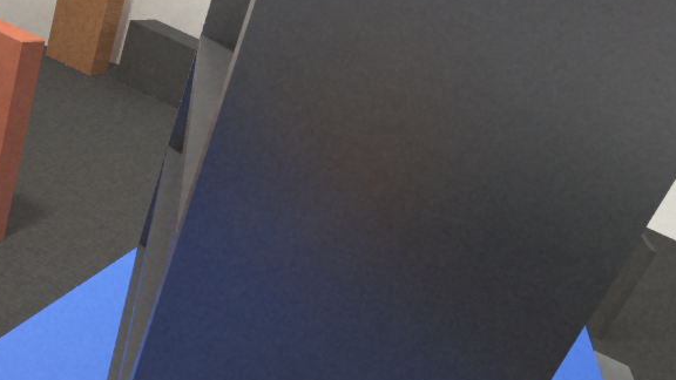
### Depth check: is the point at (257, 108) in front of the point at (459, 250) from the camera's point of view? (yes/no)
Yes

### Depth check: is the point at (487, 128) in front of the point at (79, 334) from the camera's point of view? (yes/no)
Yes

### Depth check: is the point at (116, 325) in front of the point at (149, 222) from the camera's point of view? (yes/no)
Yes

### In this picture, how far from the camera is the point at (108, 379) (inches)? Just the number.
21.0

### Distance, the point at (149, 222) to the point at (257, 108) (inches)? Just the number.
21.6

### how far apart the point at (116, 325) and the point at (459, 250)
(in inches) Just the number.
18.6

